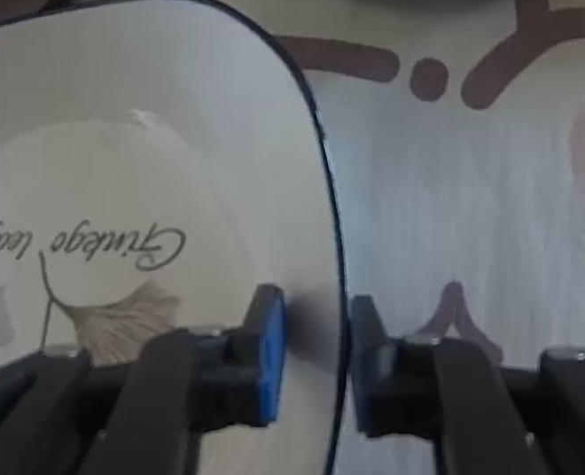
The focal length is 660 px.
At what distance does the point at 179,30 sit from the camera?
0.165 m

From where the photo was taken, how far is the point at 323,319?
135 millimetres

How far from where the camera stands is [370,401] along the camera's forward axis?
95mm

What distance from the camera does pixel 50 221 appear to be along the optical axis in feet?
0.676

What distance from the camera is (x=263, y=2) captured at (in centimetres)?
21.6

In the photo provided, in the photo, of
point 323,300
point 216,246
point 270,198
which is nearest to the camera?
point 323,300

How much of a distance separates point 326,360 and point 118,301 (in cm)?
8.4

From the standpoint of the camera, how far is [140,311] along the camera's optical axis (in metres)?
0.191

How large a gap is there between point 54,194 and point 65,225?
11 millimetres

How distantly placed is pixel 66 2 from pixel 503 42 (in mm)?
160

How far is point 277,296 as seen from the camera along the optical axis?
12.6 cm

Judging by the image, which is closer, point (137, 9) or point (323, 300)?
point (323, 300)

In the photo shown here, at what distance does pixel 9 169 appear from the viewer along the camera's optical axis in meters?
0.209

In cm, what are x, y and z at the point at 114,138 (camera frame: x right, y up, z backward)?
(-5.5, 3.0, -19.6)

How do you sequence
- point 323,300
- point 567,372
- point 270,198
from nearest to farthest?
point 567,372 < point 323,300 < point 270,198

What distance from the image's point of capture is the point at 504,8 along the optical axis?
19.5 centimetres

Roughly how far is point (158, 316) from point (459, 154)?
0.326 ft

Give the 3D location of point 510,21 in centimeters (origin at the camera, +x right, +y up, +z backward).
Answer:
(6.9, 6.8, -19.4)

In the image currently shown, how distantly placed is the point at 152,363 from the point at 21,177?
145 millimetres

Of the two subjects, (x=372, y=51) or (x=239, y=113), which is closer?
(x=239, y=113)

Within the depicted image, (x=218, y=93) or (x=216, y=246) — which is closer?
(x=218, y=93)

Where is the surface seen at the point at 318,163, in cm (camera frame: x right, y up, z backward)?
(0.6, 1.6, -14.3)

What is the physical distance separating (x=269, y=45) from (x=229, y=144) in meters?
0.030
